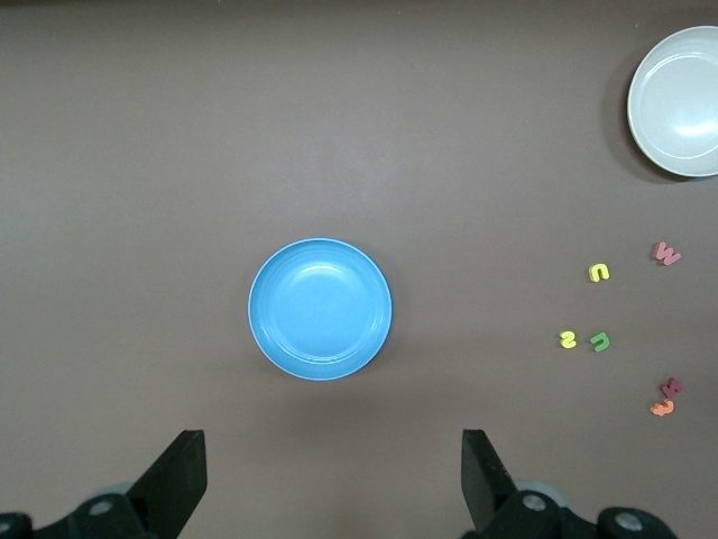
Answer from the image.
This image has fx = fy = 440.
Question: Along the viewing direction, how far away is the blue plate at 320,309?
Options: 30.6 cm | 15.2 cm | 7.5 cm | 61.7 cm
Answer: 61.7 cm

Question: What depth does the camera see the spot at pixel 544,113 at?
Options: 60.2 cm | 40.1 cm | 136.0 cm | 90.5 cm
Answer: 60.2 cm

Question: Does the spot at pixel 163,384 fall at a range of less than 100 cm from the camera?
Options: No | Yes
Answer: Yes

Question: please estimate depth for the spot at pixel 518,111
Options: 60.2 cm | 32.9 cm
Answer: 60.2 cm

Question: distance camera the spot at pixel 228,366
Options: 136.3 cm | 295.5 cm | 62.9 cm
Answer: 62.9 cm

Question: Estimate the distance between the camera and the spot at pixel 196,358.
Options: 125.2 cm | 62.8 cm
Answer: 62.8 cm

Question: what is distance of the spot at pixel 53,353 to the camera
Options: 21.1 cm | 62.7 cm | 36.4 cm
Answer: 62.7 cm

